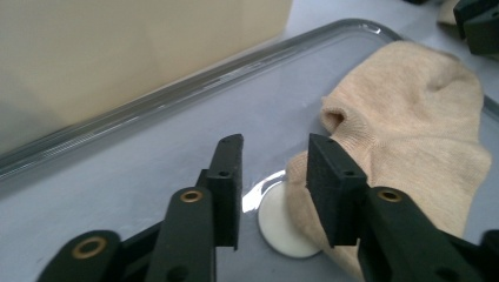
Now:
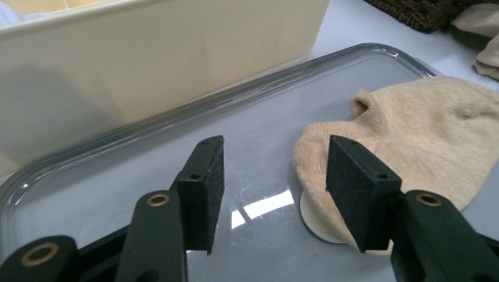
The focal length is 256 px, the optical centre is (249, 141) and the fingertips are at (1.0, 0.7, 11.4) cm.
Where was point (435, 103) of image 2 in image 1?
[407, 83]
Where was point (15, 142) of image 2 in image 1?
out of view
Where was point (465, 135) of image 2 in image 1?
[442, 109]
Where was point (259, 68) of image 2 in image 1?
[224, 53]
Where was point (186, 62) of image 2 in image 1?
[128, 52]
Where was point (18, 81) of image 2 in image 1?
out of view
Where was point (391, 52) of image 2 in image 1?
[373, 28]
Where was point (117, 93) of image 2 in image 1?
[43, 92]
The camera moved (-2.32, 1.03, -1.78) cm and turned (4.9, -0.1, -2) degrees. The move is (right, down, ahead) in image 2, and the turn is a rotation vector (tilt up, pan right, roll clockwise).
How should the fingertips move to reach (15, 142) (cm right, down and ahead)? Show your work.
Match in image 1: out of view, so can't triangulate
Depth ≈ 12.5 cm
Right of the camera = (x − centre x) × depth ÷ focal length = (15 − 249) × 12.5 ÷ 256 = -11.4 cm
Down from the camera = (y − centre y) × depth ÷ focal length = (142 − 141) × 12.5 ÷ 256 = 0.0 cm
Offset = (right, down, depth) − fingertips = (-11.4, 0.0, 12.5) − (1.0, 0.7, 11.4) = (-12.4, -0.7, 1.1) cm
Is that point where the fingertips would close? no
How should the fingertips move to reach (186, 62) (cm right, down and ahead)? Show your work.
Match in image 1: (128, 52)
Lens distortion: small
With the camera's turn undone = (128, 52) rotated by (-4.9, 0.1, 2) degrees = (134, 72)
Parallax in x = 134 − 186 = -52 px
Pixels from centre = 134 − 249 = -115 px
Depth = (focal length × move right − pixels from centre × move ahead) ÷ parallax = (256 × (-2.32) − (-115) × (-1.78)) ÷ (-52) = (-593.92 − 204.7) ÷ (-52) = -798.62 ÷ (-52) = 15.4 cm
Right of the camera = (x − centre x) × depth ÷ focal length = (186 − 249) × 15.4 ÷ 256 = -3.8 cm
Down from the camera = (y − centre y) × depth ÷ focal length = (62 − 141) × 15.4 ÷ 256 = -4.8 cm
Offset = (right, down, depth) − fingertips = (-3.8, -4.8, 15.4) − (1.0, 0.7, 11.4) = (-4.8, -5.5, 4.0) cm
Is that point where the fingertips would close? no
